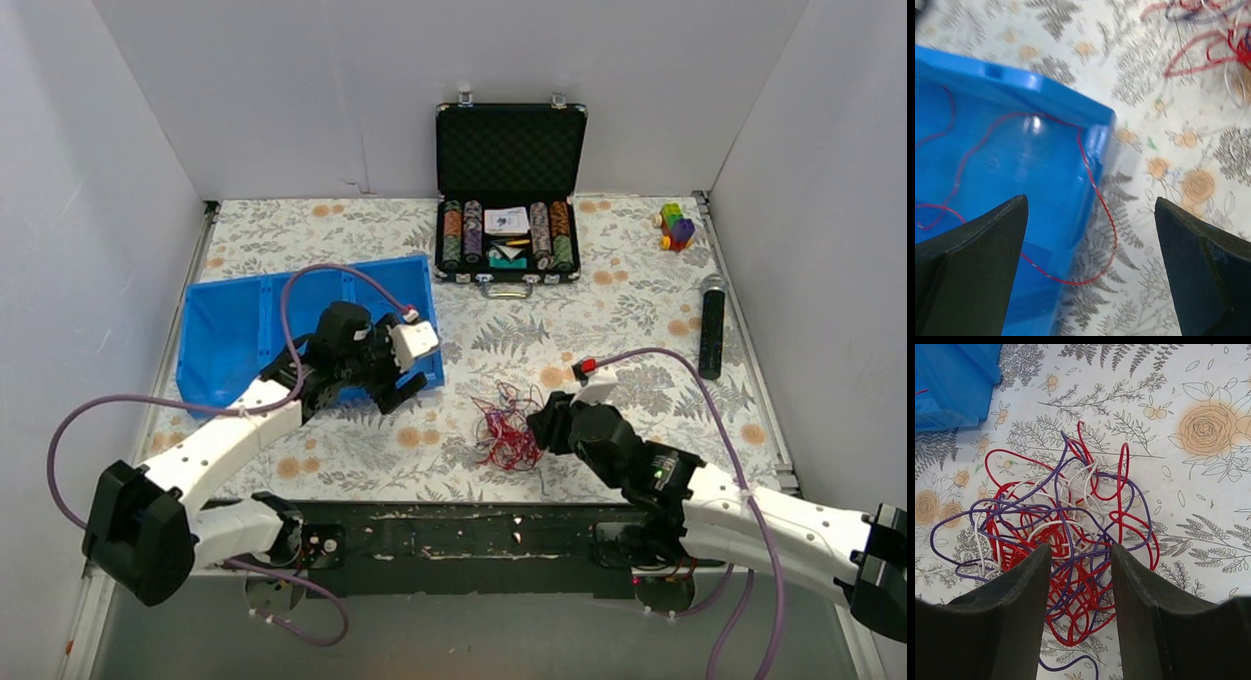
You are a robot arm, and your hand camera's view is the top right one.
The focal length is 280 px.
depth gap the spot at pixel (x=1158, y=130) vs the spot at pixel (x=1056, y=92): 0.085m
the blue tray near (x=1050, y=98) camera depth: 0.166m
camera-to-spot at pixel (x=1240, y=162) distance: 0.236m
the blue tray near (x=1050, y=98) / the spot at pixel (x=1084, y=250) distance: 0.159m
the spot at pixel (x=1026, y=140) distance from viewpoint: 0.277m
